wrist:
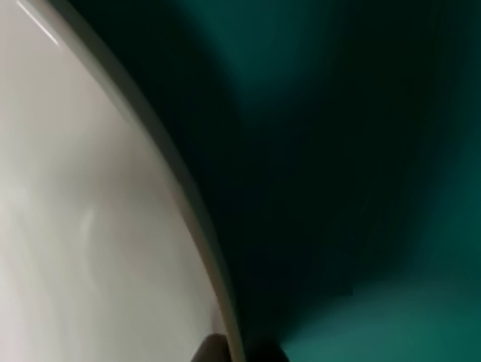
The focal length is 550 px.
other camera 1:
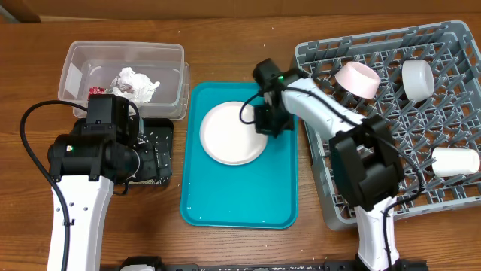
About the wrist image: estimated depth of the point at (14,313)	11 cm
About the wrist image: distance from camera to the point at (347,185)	9 cm
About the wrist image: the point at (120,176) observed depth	9 cm
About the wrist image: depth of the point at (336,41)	8 cm
